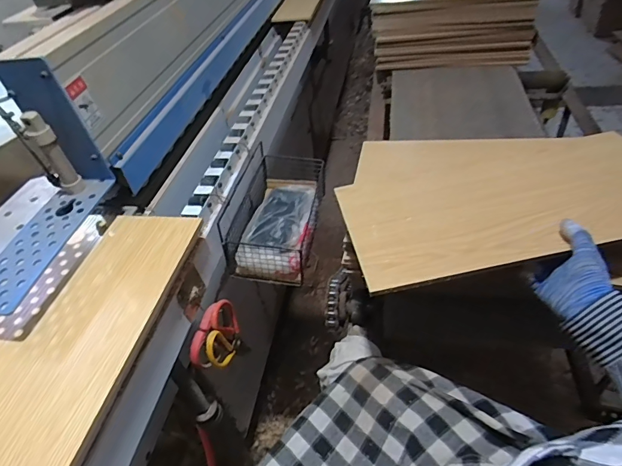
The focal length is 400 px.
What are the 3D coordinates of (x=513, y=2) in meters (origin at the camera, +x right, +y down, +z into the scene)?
(0.662, -0.754, 1.316)

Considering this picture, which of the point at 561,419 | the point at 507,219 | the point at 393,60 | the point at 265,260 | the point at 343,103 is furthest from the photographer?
the point at 343,103

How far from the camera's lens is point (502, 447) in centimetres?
50.6

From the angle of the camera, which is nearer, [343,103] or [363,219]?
[363,219]

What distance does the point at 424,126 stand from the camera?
124.8 centimetres

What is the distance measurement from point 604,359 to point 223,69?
2.931ft

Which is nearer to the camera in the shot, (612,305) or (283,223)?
(612,305)

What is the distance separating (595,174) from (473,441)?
454mm

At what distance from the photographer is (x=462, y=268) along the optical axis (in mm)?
522

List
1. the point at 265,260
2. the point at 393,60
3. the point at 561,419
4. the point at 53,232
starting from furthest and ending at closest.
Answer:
the point at 393,60
the point at 561,419
the point at 265,260
the point at 53,232

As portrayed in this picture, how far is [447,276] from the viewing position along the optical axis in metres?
0.52

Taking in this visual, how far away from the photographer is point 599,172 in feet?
2.12

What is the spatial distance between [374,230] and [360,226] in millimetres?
22

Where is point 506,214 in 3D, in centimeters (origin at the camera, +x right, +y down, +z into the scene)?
(29.0, -2.7, 59.7)

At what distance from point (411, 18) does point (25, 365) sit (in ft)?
4.77

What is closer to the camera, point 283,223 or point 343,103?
point 283,223

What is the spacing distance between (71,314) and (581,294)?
614mm

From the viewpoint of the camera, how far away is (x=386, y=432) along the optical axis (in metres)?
0.56

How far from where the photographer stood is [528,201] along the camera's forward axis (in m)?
0.61

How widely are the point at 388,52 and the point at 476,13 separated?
311mm

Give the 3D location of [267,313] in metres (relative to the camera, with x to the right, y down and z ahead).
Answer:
(-0.137, 0.251, 1.254)

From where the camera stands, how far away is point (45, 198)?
0.64 meters

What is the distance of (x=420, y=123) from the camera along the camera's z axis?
49.40 inches
